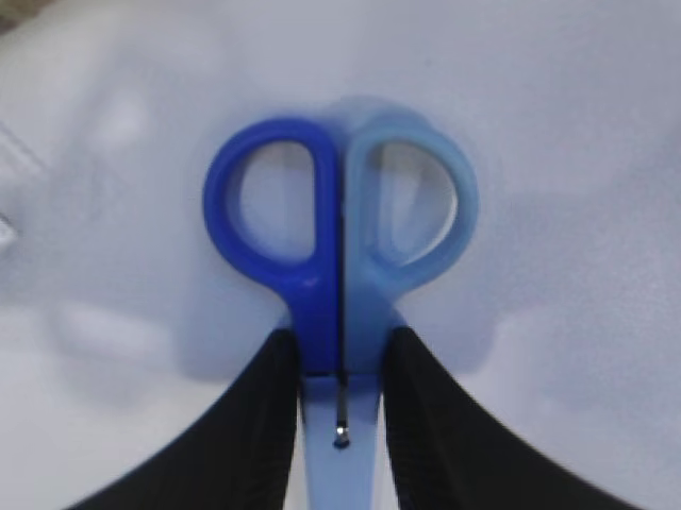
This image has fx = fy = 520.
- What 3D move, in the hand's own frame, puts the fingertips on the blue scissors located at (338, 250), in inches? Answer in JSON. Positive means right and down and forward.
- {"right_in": 0.0, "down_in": -1.1, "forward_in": -0.2}
